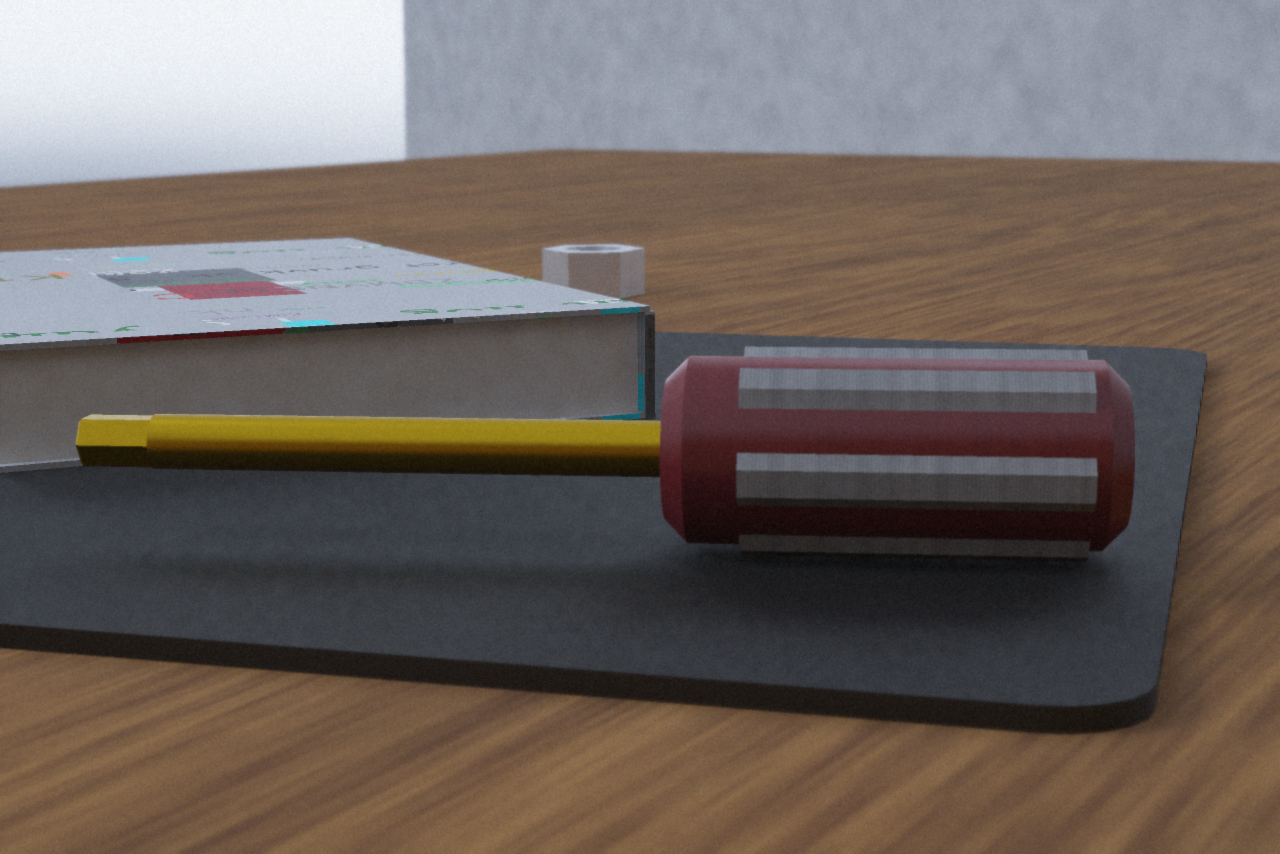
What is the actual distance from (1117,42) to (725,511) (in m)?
3.40

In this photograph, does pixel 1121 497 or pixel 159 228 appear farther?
pixel 159 228

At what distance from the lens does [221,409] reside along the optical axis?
1.132ft

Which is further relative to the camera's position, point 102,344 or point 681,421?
point 102,344

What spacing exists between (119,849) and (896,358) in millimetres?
128

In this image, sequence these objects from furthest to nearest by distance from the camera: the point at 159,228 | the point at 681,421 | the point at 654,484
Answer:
the point at 159,228
the point at 654,484
the point at 681,421

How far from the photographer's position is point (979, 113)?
3.78 m

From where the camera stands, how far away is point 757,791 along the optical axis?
7.55 inches

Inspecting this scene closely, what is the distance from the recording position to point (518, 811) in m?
0.19

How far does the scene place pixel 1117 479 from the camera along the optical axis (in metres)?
0.26

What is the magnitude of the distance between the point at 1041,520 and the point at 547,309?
0.435 ft

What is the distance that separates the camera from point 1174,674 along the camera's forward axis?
228 millimetres

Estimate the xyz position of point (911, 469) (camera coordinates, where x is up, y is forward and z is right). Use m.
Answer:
(-0.005, 0.257, 0.033)

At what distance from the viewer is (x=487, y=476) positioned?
325mm

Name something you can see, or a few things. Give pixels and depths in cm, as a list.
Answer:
- screwdriver (765,451): 26.0 cm

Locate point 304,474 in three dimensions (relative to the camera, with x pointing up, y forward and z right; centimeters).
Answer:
(-0.7, 32.7, -5.2)

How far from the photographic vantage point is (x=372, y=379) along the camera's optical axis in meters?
0.36

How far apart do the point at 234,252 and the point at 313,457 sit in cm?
22.2
